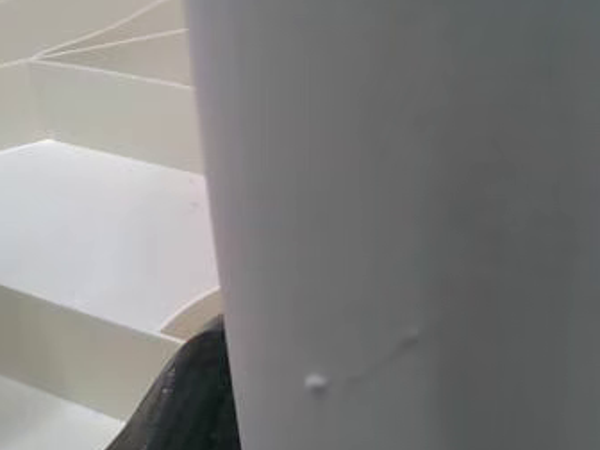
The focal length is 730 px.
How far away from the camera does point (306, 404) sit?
0.05 meters

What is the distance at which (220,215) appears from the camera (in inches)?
2.16

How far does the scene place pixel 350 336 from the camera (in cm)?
5.1

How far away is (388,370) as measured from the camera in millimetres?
51

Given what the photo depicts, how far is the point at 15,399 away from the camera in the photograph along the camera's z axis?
0.606 ft

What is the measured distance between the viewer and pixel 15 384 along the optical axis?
189 millimetres

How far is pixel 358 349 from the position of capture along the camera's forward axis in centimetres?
5.1

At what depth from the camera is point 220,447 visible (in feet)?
0.20
